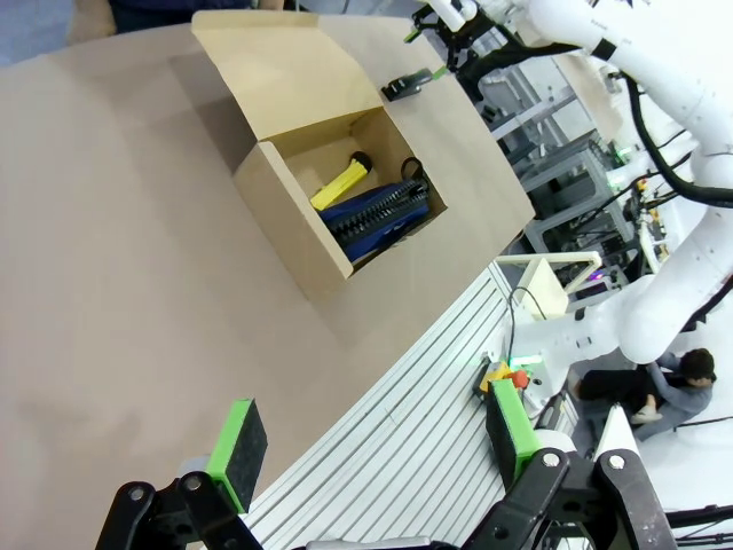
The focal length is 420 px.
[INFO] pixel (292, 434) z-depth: 44.4 centimeters
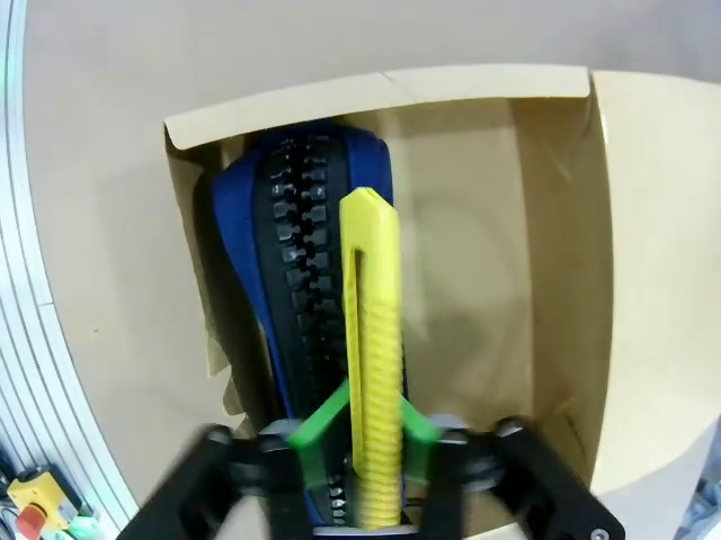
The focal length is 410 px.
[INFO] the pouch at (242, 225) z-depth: 14.9 centimeters
